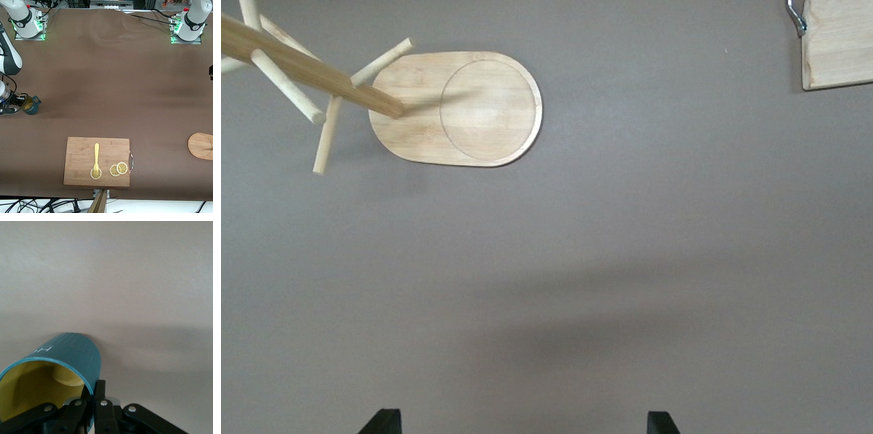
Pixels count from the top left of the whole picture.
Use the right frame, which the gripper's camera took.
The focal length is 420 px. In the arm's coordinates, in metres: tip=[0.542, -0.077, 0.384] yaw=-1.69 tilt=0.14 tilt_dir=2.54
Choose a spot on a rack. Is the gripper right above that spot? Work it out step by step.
Rack: at (458, 106)
Going straight down, the gripper lands at: (563, 247)
Error right in the image ≈ -0.127 m
Error up in the image ≈ 0.178 m
Image right, in the arm's axes = (cos(yaw), sin(yaw)) = (cos(-1.69), sin(-1.69)) = (-0.119, -0.993)
Image up, in the arm's axes = (-sin(yaw), cos(yaw)) = (0.993, -0.119)
Move = error right × image right + error up × image up = -0.127 × (-0.119, -0.993) + 0.178 × (0.993, -0.119) = (0.192, 0.105) m
Goal = tip + move = (0.542, -0.077) + (0.192, 0.105) = (0.734, 0.028) m
Distance to move = √(0.192² + 0.105²) = 0.219 m
Lined up (within 0.02 m)? 0.219 ≥ 0.02, so no
